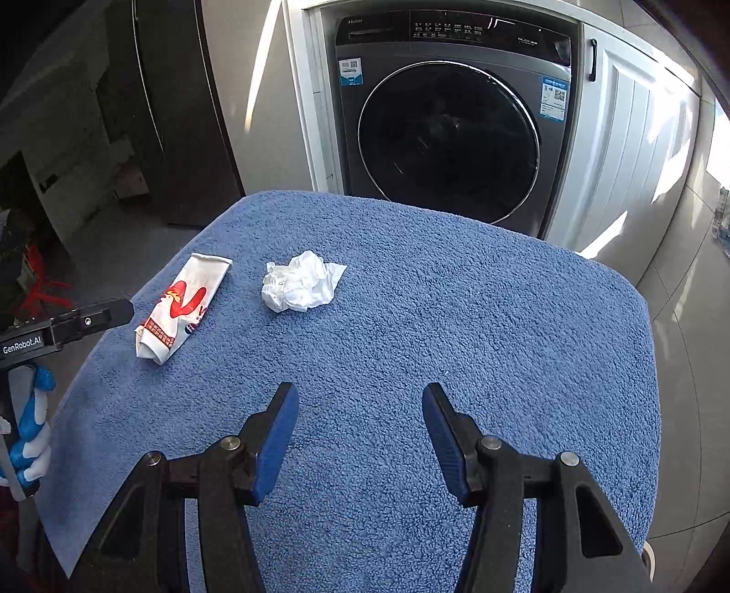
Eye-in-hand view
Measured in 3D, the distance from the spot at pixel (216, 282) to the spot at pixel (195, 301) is 2.9 centimeters.
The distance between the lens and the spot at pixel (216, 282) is 24.5 centimeters.
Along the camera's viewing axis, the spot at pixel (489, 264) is 25.5 centimeters out.
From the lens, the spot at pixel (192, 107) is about 71.7 centimeters away.
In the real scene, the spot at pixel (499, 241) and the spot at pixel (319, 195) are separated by 25.2 centimeters, point to point.
